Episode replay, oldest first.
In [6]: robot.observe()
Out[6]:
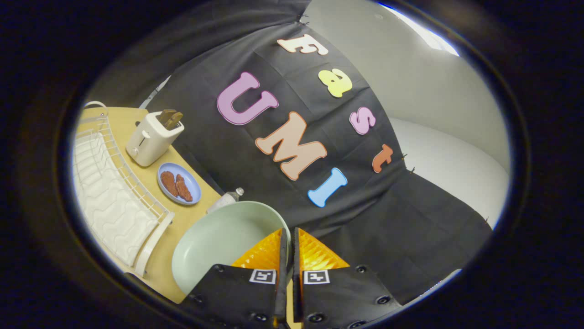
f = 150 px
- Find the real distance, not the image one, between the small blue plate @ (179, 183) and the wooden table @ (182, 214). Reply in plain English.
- The distance is about 15.2 cm.
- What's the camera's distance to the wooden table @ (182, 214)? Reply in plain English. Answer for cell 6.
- The wooden table @ (182, 214) sits about 39.5 cm away.
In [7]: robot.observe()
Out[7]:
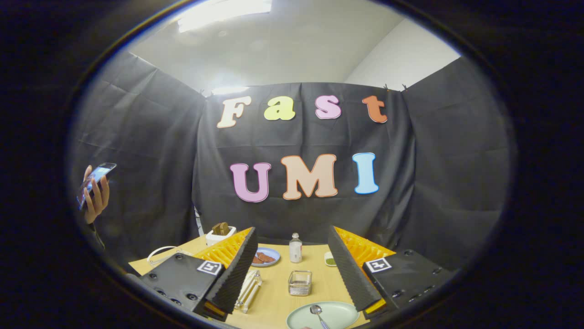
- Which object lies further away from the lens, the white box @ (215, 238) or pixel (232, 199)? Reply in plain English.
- Pixel (232, 199).
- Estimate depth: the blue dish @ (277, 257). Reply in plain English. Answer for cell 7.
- About 65.6 cm.
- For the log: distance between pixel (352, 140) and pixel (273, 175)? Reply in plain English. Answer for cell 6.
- Best guess: 58.6 cm.
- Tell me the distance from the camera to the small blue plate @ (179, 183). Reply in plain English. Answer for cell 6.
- The camera is 46.2 cm from the small blue plate @ (179, 183).
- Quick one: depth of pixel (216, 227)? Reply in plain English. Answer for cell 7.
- Roughly 65.6 cm.
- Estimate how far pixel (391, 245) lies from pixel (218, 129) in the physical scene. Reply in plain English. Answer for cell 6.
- I get 140.4 cm.
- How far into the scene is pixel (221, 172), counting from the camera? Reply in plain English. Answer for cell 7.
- Depth: 101.3 cm.
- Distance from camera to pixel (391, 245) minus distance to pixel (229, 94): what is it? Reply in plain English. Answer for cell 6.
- Something like 10.1 cm.
